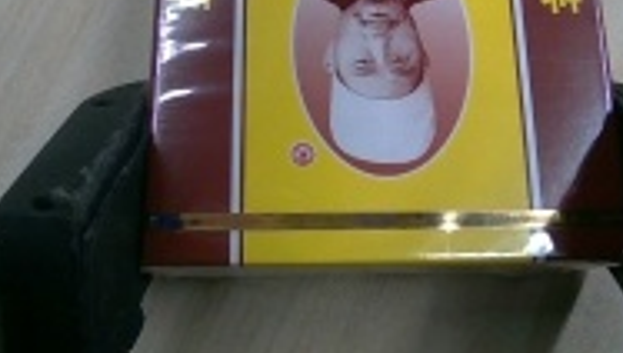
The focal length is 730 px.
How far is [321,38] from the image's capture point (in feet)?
0.263

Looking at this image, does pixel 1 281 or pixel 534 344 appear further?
pixel 534 344

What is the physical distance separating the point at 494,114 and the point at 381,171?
1.4cm

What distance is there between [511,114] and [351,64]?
1.8cm

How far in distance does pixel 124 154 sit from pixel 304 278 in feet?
0.142

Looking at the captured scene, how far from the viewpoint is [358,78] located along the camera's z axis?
0.079 meters

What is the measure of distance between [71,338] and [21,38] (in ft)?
0.213

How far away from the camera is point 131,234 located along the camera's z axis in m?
0.077

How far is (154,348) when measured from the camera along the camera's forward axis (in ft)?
0.353

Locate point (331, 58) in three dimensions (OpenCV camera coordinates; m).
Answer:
(0.002, -0.013, 0.080)

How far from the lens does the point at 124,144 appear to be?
2.95 inches

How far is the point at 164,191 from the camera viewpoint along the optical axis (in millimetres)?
79

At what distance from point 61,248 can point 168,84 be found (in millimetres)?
24

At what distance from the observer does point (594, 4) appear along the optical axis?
0.083 meters

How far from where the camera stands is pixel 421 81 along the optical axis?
0.261 feet

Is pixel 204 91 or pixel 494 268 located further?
pixel 494 268

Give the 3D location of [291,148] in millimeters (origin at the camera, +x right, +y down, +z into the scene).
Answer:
(-2, -3, 78)

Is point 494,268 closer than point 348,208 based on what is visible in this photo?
No

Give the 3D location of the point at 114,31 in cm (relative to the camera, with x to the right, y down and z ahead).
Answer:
(-3.2, -2.3, 11.5)

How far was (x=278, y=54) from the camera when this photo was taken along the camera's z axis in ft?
0.262
